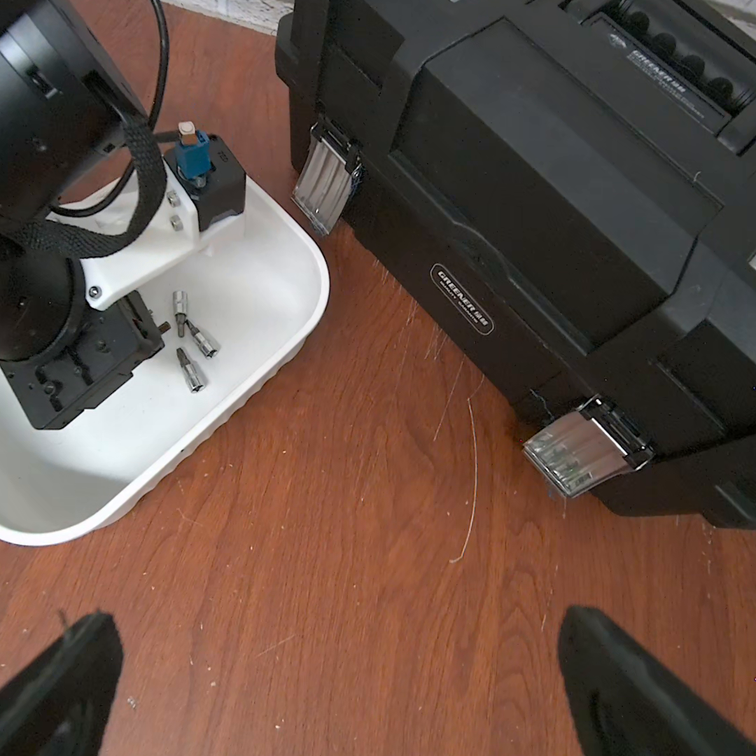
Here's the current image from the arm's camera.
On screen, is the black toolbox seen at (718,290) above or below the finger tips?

above

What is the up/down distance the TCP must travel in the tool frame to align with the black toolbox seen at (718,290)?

up 2.4 centimeters

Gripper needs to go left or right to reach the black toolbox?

right

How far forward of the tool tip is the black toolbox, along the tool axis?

approximately 14.4 centimeters

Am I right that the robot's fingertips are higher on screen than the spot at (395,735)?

yes

